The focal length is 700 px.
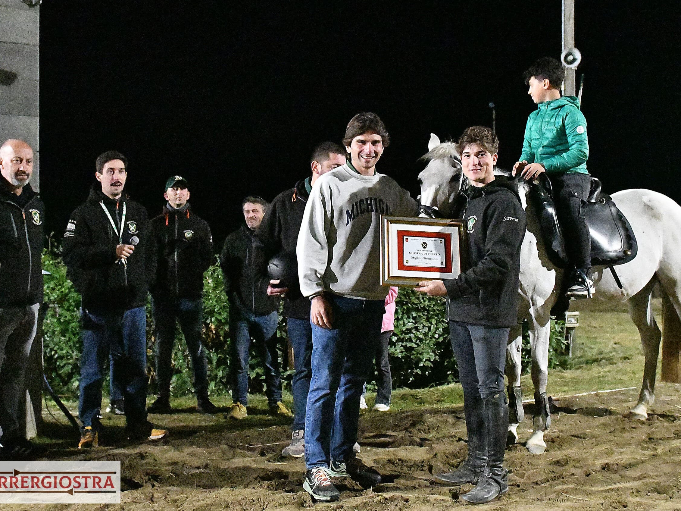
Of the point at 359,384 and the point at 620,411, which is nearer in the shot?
the point at 359,384

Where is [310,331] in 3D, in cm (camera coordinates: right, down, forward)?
(-20, 51, 470)

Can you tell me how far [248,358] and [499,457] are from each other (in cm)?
364

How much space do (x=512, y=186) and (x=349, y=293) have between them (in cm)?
110

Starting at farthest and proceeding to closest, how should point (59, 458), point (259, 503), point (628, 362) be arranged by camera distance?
1. point (628, 362)
2. point (59, 458)
3. point (259, 503)

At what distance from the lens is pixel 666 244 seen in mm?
6494

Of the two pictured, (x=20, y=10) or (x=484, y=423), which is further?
(x=20, y=10)

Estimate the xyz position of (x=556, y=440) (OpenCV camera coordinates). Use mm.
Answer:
(1598, 1366, 5163)

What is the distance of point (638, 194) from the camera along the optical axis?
6.61 meters

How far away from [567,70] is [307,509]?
676 centimetres

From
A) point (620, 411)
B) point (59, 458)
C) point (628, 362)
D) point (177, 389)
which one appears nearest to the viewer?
point (59, 458)

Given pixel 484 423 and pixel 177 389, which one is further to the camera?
pixel 177 389

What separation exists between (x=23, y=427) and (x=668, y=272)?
5651mm

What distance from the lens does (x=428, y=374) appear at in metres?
8.19

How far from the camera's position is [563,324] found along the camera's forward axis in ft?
28.8

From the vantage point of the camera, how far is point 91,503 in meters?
3.74

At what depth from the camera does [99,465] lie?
4333 millimetres

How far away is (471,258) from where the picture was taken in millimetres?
3879

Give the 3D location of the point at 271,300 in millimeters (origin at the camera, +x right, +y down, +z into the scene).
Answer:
(-642, 420, 6487)

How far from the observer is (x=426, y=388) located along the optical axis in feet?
25.3

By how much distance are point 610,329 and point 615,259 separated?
7.45m

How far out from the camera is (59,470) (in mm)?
4287

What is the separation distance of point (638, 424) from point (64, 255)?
15.3 feet
